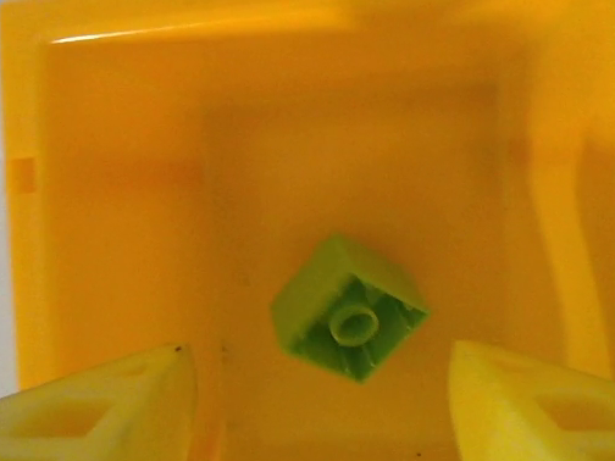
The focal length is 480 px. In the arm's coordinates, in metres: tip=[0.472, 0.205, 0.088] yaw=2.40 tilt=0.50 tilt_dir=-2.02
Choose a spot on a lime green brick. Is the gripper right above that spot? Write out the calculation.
Lime green brick: pixel (349, 307)
Where the gripper would land: (339, 323)
Gap right in the picture ≈ 0.003 m
Gap up in the picture ≈ 0.004 m
Picture right, in the arm's axes = (cos(yaw), sin(yaw)) = (cos(2.40), sin(2.40)) = (-0.737, 0.675)
Picture up, in the arm's axes = (-sin(yaw), cos(yaw)) = (-0.675, -0.737)
Move = gap right × picture right + gap up × picture up = 0.003 × (-0.737, 0.675) + 0.004 × (-0.675, -0.737) = (-0.005, -0.001) m
New position = tip + move = (0.472, 0.205) + (-0.005, -0.001) = (0.467, 0.204) m
Distance to move = √((-0.005)² + (-0.001)²) = 0.005 m
Lined up (within 0.02 m)? 0.005 < 0.02, so yes
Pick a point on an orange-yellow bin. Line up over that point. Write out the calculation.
Orange-yellow bin: pixel (331, 3)
Where the gripper would land: (339, 323)
Gap right in the picture ≈ 0.004 m
Gap up in the picture ≈ 0.066 m
Picture right, in the arm's axes = (cos(yaw), sin(yaw)) = (cos(2.40), sin(2.40)) = (-0.737, 0.675)
Picture up, in the arm's axes = (-sin(yaw), cos(yaw)) = (-0.675, -0.737)
Move = gap right × picture right + gap up × picture up = 0.004 × (-0.737, 0.675) + 0.066 × (-0.675, -0.737) = (-0.047, -0.046) m
New position = tip + move = (0.472, 0.205) + (-0.047, -0.046) = (0.425, 0.159) m
Distance to move = √((-0.047)² + (-0.046)²) = 0.066 m
Already lined up (within 0.02 m)? 0.066 ≥ 0.02, so no
